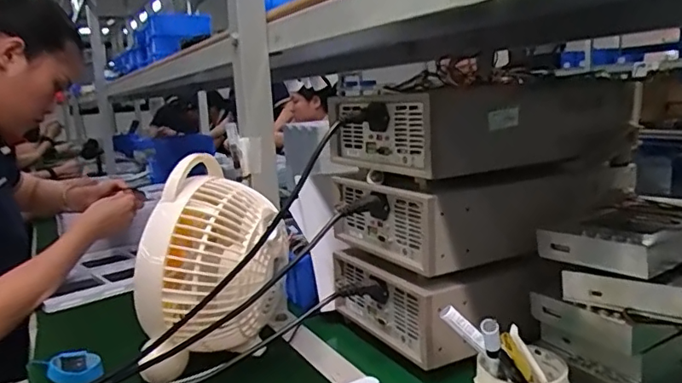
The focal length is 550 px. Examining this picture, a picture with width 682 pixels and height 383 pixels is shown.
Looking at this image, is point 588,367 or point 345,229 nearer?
point 588,367

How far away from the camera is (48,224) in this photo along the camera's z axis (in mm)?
1268

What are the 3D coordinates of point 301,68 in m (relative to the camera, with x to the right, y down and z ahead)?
(-0.101, -0.314, 1.390)

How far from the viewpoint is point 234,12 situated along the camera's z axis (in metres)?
0.77

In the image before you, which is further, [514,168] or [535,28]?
[535,28]

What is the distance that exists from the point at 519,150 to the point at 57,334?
0.74 meters

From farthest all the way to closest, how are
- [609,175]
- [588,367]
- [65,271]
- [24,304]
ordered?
[65,271] > [24,304] > [609,175] > [588,367]

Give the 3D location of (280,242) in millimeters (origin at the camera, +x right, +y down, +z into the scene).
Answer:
(-74, 63, 667)

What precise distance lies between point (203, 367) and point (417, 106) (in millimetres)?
386

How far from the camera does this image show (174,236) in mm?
577

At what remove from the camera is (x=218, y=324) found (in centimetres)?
57.6

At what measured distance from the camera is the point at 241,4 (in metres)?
0.73

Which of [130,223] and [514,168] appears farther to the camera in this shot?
[130,223]

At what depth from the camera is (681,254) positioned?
0.54m

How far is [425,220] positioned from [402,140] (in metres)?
0.10

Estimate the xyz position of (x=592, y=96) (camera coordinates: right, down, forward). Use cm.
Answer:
(32.0, -12.1, 69.4)

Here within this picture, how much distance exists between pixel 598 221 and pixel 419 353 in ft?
0.80

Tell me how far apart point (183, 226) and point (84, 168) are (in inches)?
66.50

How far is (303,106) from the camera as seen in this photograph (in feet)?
7.12

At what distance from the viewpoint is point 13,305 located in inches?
31.88

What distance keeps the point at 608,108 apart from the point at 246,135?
477 mm

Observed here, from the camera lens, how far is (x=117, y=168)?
82.08 inches

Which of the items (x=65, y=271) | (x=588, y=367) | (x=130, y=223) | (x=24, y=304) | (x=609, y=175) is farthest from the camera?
(x=130, y=223)
